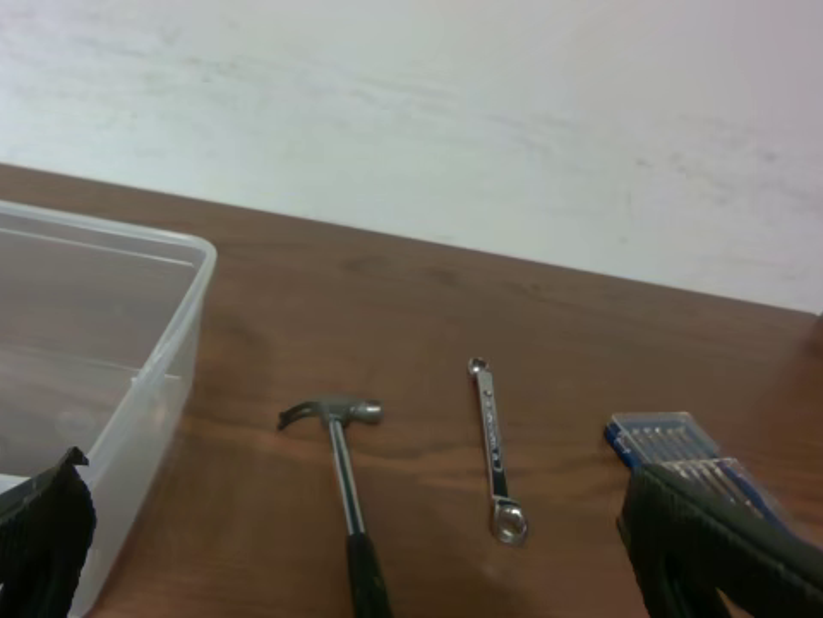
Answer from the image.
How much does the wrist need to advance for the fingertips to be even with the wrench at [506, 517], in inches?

roughly 6.5 in

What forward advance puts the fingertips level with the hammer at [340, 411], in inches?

roughly 9.0 in

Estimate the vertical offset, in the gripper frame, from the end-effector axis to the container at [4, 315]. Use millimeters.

77 mm down

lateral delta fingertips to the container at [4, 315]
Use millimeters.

219 mm to the left

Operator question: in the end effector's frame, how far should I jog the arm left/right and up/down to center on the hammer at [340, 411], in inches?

0.3 in to the left, 5.5 in down

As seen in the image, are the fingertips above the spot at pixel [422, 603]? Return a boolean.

true

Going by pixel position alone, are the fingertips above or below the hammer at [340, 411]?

below

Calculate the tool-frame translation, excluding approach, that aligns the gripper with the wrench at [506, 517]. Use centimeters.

8.6 cm to the right, 16.7 cm down

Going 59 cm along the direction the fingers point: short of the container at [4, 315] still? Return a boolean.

false

